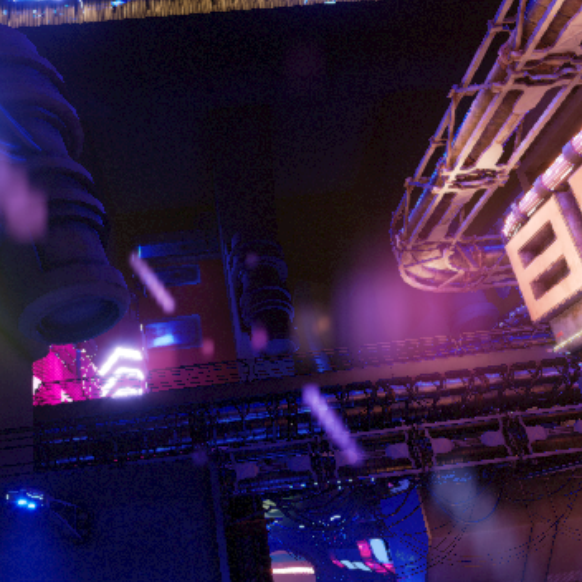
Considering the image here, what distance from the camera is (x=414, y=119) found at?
8089cm

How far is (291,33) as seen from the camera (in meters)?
75.1

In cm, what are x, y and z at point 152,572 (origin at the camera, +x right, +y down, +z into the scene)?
(-244, 496, 861)

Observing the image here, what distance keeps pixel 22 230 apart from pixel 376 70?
239ft

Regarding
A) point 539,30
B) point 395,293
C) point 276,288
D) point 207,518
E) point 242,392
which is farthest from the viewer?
point 395,293

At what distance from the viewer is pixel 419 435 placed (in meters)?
27.3

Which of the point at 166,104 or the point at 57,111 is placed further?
the point at 166,104

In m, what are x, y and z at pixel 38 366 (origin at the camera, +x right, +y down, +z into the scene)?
(-18.79, 5.61, 36.87)

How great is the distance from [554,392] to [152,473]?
2584 cm

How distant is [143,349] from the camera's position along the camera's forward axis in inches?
2554

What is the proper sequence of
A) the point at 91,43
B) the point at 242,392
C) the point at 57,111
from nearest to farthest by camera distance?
1. the point at 57,111
2. the point at 242,392
3. the point at 91,43

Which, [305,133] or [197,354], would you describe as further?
[305,133]

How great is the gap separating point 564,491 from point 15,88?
32.3 metres

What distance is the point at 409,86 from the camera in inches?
3121

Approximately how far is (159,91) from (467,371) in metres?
59.2

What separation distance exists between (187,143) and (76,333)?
234 ft

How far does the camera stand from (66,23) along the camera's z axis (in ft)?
235

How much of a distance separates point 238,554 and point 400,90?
7751 cm

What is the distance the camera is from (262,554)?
37.2 feet

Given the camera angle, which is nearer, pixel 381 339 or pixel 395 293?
pixel 381 339

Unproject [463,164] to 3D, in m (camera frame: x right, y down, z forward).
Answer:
(6.52, -4.77, 22.19)

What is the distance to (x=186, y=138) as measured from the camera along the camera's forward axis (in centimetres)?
7828

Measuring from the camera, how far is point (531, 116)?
85.6ft
